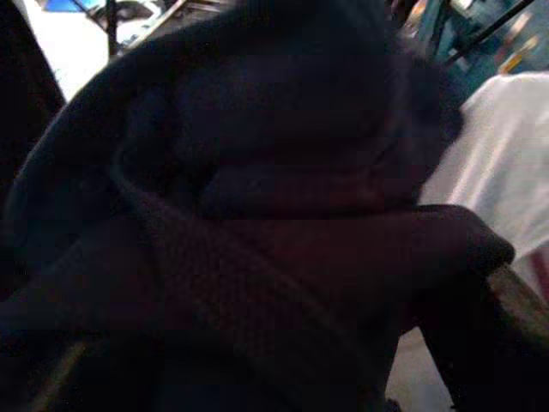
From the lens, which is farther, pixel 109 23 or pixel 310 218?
pixel 109 23

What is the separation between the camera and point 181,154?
0.199 ft

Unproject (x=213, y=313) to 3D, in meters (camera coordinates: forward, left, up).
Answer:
(0.053, 0.010, -0.017)

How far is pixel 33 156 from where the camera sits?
64 mm

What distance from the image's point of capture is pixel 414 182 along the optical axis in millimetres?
64

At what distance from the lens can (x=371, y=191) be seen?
0.06m

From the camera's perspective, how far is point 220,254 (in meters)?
0.06

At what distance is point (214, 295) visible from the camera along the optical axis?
2.10 inches

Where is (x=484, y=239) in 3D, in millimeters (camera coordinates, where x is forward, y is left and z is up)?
(63, -38, -7)

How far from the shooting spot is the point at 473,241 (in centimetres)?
6.1

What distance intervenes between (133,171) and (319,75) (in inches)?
1.42

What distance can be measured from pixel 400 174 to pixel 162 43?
46 millimetres

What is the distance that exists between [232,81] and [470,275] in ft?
0.18

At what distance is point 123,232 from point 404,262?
0.05 meters

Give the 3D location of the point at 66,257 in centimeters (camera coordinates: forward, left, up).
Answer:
(6.3, 3.8, -1.0)

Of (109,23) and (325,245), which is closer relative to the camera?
(325,245)

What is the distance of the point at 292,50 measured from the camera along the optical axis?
0.179 feet

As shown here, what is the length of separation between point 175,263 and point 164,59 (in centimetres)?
3.3

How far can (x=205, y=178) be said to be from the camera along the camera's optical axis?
6.1cm

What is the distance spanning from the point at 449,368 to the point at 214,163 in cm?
6.0
